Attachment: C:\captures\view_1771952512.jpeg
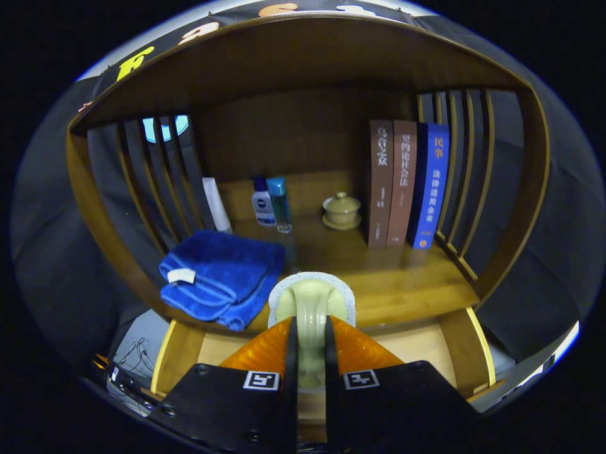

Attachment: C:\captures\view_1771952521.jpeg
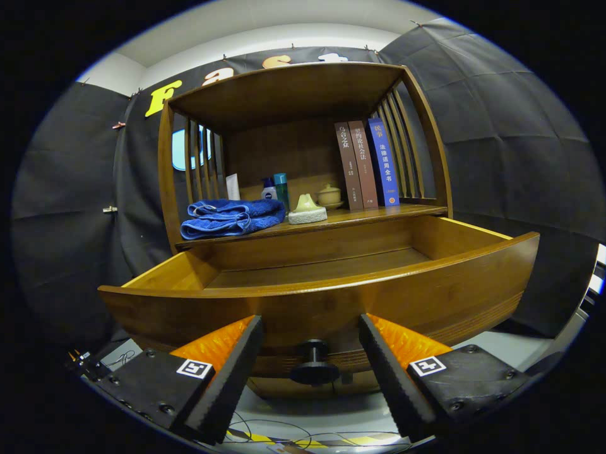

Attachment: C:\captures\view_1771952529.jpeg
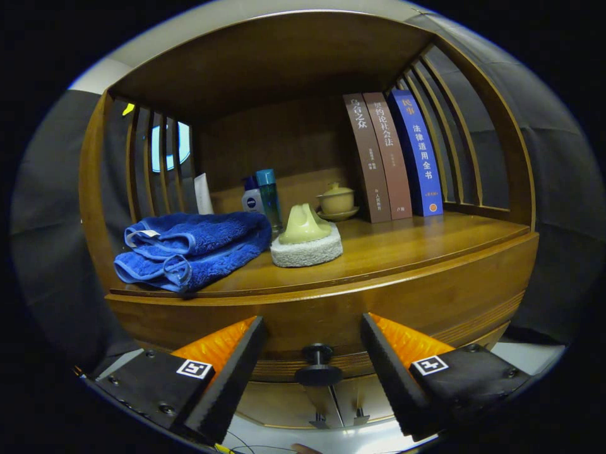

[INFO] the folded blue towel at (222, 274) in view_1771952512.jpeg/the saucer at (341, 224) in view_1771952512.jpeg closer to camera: folded blue towel
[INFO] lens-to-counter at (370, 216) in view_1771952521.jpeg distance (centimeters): 34.0
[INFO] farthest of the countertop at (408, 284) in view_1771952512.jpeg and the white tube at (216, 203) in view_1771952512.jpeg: white tube
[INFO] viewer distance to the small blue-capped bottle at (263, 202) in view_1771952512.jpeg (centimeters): 46.5
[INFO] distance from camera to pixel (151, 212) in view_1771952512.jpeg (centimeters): 30.1
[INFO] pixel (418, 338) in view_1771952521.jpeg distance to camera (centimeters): 8.4
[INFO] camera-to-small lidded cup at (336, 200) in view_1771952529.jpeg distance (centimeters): 38.1
